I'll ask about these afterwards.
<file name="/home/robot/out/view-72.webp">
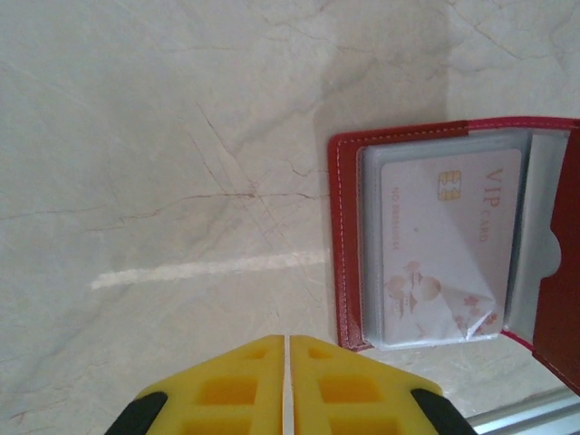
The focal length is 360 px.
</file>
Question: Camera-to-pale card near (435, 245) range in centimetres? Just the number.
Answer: 15

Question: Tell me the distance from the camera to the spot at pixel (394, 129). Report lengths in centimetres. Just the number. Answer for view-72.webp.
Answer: 15

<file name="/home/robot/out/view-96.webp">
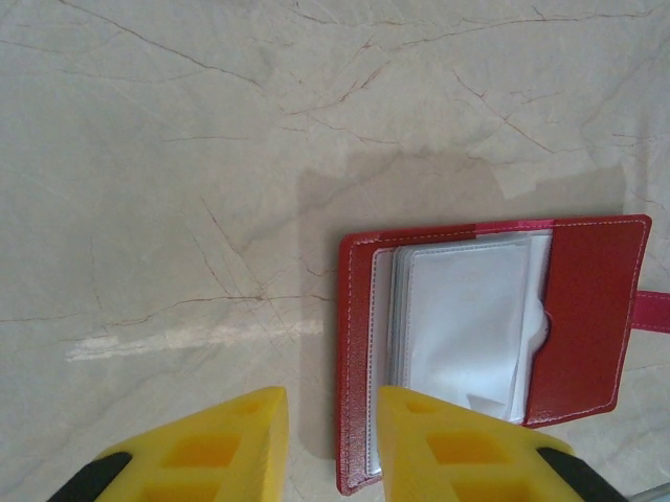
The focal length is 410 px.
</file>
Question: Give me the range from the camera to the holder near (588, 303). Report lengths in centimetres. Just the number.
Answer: 19

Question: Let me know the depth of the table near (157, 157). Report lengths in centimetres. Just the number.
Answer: 12

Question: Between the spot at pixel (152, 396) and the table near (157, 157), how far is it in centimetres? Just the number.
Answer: 7

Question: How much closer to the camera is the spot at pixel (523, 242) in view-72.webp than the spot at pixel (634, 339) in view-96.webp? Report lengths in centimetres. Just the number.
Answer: 8

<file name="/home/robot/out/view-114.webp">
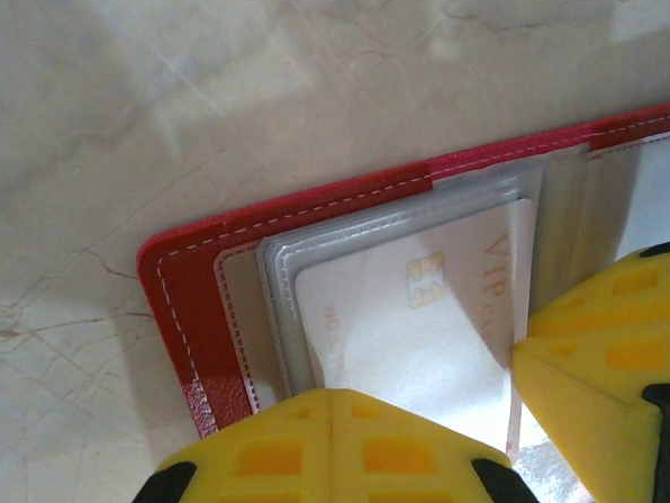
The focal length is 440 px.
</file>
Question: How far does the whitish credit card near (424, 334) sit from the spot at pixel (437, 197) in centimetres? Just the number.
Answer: 3

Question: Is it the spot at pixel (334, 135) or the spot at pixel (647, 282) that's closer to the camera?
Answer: spot at pixel (334, 135)

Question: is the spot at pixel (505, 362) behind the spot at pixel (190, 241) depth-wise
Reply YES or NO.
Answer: YES

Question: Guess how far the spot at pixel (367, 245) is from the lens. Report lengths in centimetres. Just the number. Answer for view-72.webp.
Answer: 15

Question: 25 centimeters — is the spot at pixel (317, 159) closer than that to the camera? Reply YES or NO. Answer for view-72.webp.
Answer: YES

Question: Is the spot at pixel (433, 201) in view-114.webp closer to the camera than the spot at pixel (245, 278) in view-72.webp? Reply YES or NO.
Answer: YES

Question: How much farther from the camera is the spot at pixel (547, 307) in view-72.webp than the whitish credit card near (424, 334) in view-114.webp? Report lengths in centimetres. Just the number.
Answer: 4

